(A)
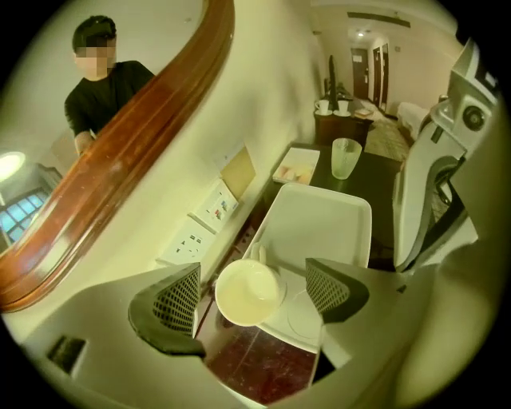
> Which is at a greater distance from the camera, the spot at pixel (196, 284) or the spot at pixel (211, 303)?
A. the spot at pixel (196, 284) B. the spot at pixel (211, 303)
B
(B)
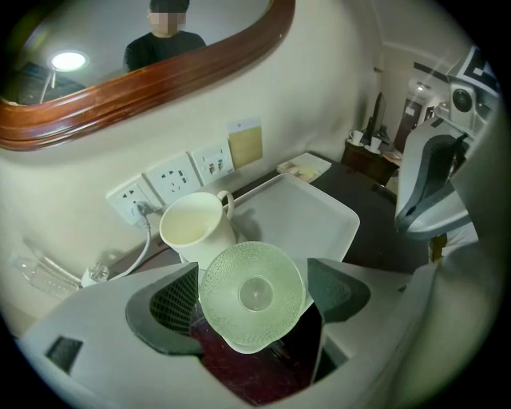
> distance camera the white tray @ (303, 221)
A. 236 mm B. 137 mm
A
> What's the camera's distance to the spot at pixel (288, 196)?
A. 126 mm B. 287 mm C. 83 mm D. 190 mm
B
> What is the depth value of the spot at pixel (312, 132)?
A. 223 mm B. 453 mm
B
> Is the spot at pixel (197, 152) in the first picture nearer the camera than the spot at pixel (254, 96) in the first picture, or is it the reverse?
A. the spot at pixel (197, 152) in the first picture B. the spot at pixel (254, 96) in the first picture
A
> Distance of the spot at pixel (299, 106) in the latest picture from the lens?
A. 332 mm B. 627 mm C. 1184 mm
A
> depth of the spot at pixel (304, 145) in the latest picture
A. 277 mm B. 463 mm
B
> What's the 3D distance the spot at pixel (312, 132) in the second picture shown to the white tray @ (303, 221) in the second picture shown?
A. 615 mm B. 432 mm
B
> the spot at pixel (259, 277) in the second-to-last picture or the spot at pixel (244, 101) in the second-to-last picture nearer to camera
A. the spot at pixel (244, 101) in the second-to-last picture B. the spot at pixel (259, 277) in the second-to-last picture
B
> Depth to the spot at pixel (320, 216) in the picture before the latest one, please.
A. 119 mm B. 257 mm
B
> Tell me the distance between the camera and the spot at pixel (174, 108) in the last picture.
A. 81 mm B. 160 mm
B
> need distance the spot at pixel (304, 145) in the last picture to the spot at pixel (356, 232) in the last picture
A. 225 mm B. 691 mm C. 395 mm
C
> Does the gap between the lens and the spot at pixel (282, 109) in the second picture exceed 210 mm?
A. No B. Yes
B
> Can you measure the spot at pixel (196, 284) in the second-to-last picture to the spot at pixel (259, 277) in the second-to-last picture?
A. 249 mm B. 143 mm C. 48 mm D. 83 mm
D
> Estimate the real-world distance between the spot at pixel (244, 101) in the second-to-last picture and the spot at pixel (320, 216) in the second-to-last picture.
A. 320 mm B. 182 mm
A
